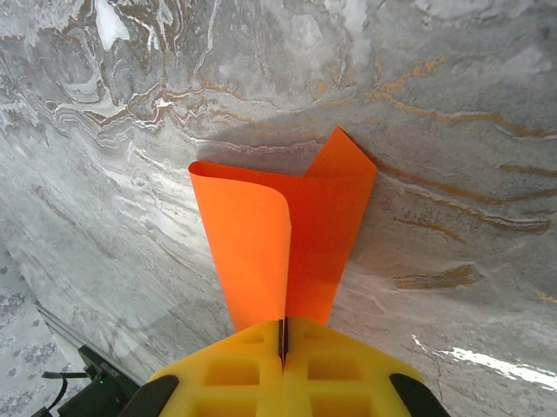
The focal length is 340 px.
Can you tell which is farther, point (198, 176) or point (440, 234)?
point (198, 176)

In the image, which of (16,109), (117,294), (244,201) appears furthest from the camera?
(117,294)

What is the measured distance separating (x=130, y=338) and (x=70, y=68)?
0.808ft

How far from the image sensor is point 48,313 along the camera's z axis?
0.565 metres

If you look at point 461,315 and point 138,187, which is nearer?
point 461,315

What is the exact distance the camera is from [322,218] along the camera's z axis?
101mm

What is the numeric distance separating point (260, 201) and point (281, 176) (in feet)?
0.039

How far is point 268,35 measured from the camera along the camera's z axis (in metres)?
0.092

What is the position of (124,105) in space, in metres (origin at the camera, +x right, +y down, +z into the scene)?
(-0.070, -0.046, 0.151)

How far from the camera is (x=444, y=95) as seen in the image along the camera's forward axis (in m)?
0.073

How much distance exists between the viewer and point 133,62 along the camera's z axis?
13.4cm

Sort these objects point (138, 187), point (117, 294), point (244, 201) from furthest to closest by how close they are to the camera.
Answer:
1. point (117, 294)
2. point (138, 187)
3. point (244, 201)

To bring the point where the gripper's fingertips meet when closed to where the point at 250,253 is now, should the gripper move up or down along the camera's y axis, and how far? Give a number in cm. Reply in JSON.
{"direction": "up", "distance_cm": 1.8}

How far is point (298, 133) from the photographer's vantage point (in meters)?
0.100

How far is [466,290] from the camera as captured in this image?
0.089 metres

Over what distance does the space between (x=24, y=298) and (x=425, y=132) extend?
0.753 meters

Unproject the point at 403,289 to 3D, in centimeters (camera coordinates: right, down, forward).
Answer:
(3.7, 2.4, 10.2)

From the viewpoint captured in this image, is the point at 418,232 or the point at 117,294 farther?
the point at 117,294

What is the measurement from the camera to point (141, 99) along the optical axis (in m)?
0.141

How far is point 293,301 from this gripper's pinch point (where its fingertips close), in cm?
2.3

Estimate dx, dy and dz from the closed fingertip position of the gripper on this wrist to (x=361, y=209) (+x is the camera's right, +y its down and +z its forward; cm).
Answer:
(2.2, -3.5, 0.3)

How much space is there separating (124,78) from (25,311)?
2.180 feet

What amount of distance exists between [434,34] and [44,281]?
1.767 ft

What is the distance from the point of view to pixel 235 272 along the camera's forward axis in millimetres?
142

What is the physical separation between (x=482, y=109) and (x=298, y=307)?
8.1 cm

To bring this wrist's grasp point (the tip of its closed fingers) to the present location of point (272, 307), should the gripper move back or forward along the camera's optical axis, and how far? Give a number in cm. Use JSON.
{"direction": "forward", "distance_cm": 4.0}

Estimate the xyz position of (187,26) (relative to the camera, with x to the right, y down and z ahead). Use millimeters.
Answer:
(-30, -59, 109)
